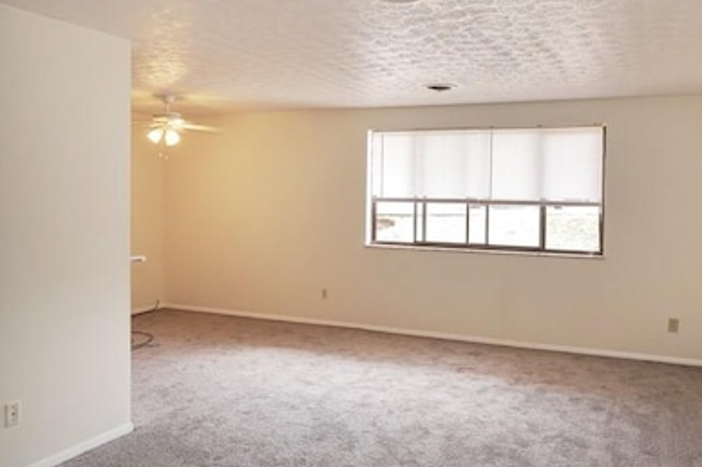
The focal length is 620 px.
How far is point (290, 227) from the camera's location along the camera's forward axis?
7044 millimetres

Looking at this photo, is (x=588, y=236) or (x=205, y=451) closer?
(x=205, y=451)

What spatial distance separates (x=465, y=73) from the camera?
14.4 feet

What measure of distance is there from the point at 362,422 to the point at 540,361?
2.06 metres

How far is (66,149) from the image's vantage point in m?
3.49

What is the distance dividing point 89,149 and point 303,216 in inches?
137

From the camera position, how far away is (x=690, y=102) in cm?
509

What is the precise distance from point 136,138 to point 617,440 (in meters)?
6.13

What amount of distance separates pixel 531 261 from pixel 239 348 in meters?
2.88

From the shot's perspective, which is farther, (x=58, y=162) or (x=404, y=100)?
(x=404, y=100)

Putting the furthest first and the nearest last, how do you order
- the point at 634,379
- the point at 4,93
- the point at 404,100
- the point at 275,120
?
the point at 275,120, the point at 404,100, the point at 634,379, the point at 4,93

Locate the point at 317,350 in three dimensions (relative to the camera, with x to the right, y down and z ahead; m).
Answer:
(-0.30, 1.08, 5.91)

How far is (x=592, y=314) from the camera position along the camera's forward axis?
5.59 meters

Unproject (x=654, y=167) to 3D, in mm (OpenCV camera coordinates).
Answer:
(2681, -585, 5270)

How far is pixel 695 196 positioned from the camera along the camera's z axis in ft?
16.8

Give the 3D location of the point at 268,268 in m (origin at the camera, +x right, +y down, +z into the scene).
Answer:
(-0.92, 0.39, 7.23)

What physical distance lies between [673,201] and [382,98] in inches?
109

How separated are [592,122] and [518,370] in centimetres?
233

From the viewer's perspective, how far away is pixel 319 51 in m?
3.80

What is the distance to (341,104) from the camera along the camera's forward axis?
623cm

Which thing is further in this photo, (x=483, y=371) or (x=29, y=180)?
(x=483, y=371)

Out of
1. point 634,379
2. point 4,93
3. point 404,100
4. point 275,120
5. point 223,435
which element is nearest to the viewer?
point 4,93

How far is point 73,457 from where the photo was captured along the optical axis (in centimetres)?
364
